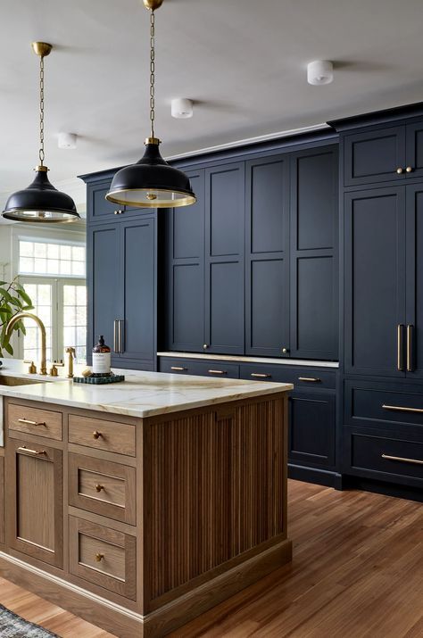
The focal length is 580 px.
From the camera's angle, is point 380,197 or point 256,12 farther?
point 380,197

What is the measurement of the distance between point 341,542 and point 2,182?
17.5ft

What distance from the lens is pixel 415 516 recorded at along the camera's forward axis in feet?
11.9

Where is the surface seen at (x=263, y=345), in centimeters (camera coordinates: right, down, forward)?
(42, 22, 469)

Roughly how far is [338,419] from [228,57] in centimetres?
251

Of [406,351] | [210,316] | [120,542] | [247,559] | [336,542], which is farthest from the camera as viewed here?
[210,316]

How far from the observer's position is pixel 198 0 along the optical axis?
8.69ft

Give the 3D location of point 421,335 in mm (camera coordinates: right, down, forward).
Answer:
(1374, 111, 3805)

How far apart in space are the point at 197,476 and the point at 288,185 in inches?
110

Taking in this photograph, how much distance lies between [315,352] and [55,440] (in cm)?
242

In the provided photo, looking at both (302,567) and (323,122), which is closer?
(302,567)

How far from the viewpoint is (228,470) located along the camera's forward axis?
2.56m

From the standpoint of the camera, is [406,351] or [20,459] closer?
[20,459]

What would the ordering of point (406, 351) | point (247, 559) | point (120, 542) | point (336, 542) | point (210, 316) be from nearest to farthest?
point (120, 542) < point (247, 559) < point (336, 542) < point (406, 351) < point (210, 316)

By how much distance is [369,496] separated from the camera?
4.02 meters

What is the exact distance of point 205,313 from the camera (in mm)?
5059

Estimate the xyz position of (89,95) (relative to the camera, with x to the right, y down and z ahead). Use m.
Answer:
(-0.80, -1.47, 3.83)

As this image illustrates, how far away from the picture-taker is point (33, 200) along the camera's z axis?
3.03m

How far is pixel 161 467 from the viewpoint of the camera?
2244 mm

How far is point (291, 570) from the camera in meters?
2.82

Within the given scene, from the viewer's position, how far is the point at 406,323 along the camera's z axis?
386 centimetres

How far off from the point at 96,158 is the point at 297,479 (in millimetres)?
3376

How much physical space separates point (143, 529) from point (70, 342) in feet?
21.3
